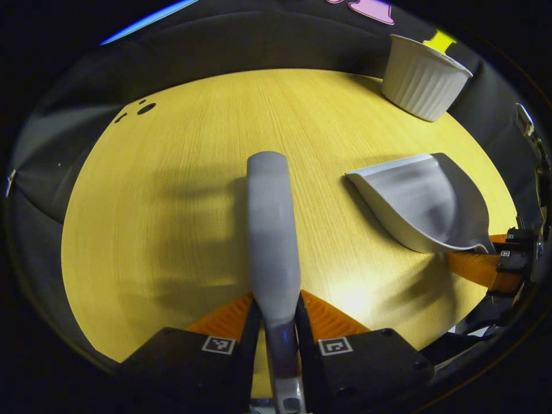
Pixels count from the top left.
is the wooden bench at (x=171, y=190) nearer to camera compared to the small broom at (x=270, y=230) no
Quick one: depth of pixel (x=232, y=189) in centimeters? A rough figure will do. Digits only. 20
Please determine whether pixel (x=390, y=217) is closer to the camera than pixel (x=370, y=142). yes
